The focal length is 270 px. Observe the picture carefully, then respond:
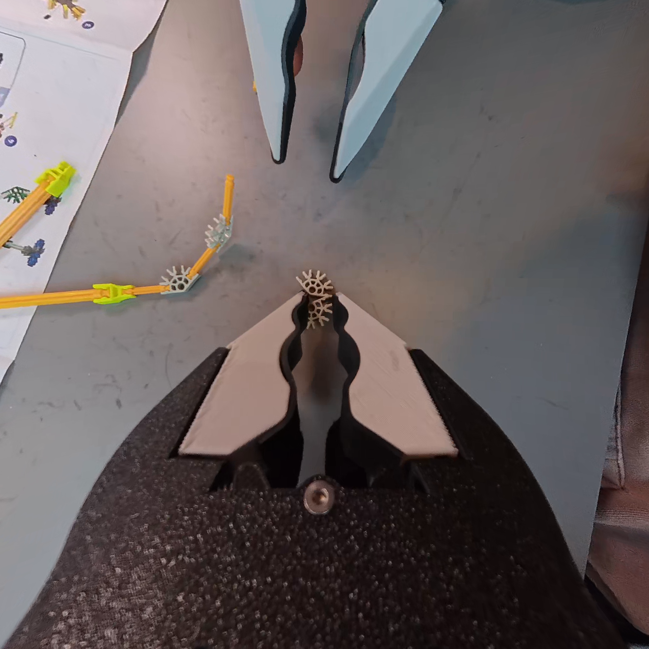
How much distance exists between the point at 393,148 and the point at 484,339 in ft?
0.413

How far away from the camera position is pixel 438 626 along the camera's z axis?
0.038 m

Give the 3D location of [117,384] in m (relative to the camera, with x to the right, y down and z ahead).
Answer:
(-0.113, 0.032, 0.148)

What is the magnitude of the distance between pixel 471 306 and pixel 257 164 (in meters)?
0.151

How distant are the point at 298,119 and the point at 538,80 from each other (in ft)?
0.502

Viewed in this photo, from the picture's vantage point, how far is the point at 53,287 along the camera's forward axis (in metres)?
0.152

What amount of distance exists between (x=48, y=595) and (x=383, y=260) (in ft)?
0.529

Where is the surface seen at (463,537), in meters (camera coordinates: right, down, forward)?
(0.024, 0.037, 0.047)

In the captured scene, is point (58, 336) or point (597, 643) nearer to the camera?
point (597, 643)

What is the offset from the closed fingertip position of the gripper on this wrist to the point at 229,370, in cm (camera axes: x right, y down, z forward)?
(-3.0, 2.9, -6.6)

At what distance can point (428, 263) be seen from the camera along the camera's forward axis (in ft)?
0.523

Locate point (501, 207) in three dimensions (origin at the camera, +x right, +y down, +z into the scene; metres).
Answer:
(0.106, -0.070, 0.164)

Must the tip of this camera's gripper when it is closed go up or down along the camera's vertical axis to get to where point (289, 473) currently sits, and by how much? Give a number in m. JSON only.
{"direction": "down", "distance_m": 0.094}

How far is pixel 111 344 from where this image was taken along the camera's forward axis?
0.150 metres

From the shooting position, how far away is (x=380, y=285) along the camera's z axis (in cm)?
15.7

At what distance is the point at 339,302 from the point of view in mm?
125

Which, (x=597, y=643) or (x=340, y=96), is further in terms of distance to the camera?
(x=340, y=96)

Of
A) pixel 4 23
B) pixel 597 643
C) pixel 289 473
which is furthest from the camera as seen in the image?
pixel 4 23

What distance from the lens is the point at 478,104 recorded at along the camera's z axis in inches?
6.67

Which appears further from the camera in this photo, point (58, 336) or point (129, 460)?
point (58, 336)

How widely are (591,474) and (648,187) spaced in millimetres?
175

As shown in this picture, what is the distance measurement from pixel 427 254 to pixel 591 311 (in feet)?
0.331

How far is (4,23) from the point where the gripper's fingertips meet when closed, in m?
0.257

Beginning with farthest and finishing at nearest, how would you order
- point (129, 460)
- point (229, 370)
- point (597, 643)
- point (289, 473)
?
point (289, 473)
point (229, 370)
point (129, 460)
point (597, 643)

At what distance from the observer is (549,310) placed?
0.519ft

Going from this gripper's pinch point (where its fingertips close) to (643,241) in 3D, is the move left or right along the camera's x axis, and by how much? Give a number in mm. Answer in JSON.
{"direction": "right", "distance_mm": 191}

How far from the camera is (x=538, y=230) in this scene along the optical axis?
0.534 ft
